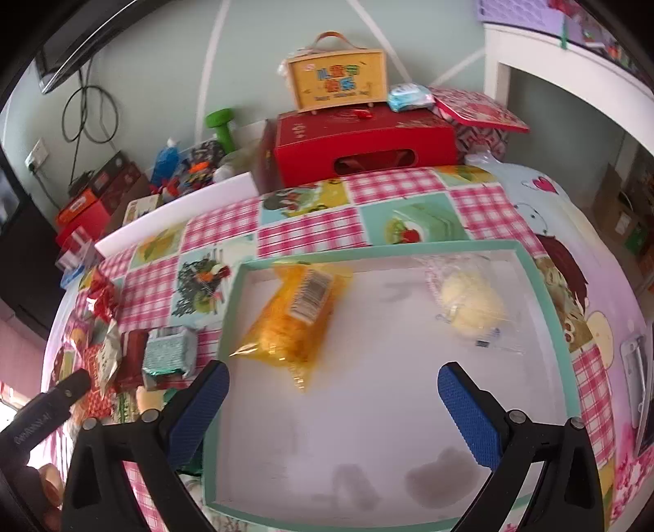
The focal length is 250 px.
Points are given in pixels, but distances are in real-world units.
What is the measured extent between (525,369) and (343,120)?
48.9 centimetres

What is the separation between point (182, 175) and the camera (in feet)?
1.621

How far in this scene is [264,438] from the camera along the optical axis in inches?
6.86

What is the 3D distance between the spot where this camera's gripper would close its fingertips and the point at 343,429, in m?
0.083

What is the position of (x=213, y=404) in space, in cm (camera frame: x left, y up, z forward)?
(4.7, -4.7, 8.6)

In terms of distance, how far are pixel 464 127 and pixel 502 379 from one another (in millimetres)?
499

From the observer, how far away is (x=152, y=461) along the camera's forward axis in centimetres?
4.2

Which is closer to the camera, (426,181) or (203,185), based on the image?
(426,181)

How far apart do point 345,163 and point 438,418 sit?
15.66 inches

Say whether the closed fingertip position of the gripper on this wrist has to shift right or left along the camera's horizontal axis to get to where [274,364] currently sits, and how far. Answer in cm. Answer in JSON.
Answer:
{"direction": "left", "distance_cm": 4.6}

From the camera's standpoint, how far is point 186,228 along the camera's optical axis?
0.339m

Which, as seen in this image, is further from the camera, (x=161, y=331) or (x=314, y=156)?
(x=314, y=156)

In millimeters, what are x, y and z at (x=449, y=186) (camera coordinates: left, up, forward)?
(-158, 136, 290)

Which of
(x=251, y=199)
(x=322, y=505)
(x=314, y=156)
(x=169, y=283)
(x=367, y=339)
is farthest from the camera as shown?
(x=314, y=156)

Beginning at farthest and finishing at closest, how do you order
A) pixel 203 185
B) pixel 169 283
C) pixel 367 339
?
pixel 203 185, pixel 169 283, pixel 367 339

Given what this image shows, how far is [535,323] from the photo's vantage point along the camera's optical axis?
179 millimetres

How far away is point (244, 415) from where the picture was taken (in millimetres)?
187

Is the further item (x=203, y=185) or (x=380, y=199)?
(x=203, y=185)

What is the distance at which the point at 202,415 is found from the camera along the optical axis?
0.077m

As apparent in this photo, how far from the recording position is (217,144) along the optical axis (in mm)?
503

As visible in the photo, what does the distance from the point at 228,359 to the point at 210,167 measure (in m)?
0.498

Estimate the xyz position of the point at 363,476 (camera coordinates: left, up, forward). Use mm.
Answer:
(-24, -138, 148)

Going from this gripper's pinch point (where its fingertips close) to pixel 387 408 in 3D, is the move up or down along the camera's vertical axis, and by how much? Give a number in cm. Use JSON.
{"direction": "down", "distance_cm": 5.5}

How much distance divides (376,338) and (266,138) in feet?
1.558

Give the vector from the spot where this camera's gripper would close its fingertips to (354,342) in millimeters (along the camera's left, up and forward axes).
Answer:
(-18, -9, 81)

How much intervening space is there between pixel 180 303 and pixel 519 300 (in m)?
0.379

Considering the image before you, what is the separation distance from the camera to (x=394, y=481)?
0.461 feet
